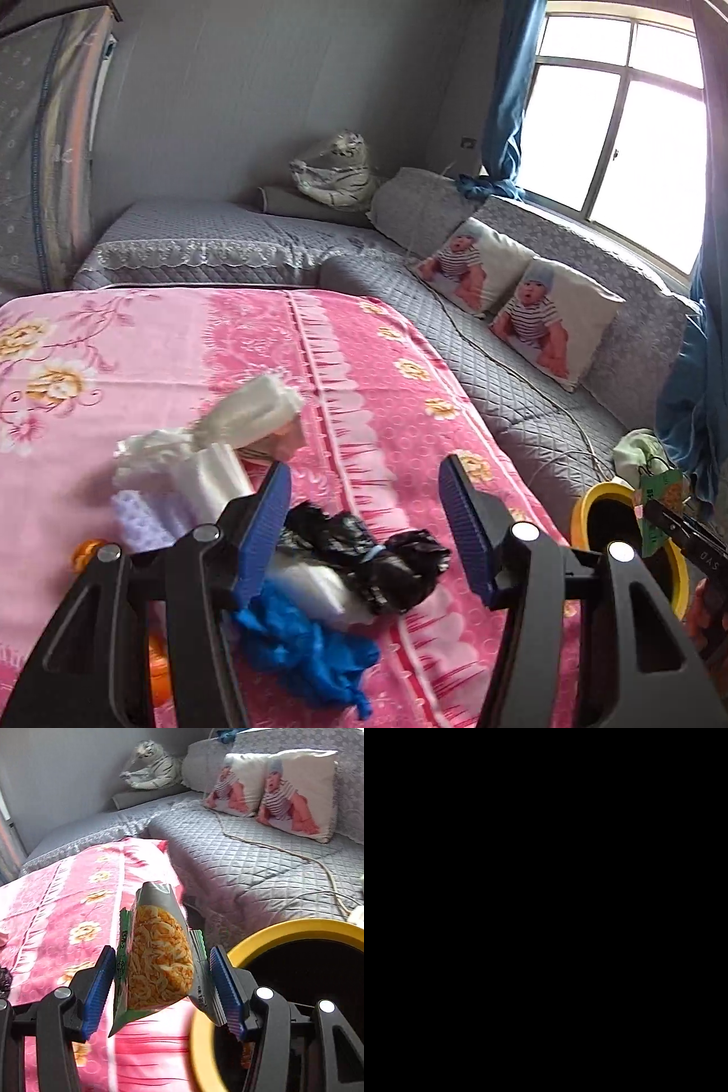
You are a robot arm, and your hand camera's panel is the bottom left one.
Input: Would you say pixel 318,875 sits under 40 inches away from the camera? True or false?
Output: true
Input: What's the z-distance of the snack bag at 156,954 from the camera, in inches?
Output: Estimated at 3.7 inches.
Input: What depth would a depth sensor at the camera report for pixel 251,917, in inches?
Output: 20.4 inches, roughly.
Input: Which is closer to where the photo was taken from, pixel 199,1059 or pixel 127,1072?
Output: Pixel 127,1072 is closest.
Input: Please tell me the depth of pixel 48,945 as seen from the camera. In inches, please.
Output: About 11.5 inches.
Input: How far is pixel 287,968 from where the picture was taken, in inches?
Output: Somewhere near 10.7 inches.
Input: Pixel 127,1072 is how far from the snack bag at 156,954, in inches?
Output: approx 5.0 inches
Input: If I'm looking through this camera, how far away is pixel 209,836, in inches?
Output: Close to 33.0 inches.
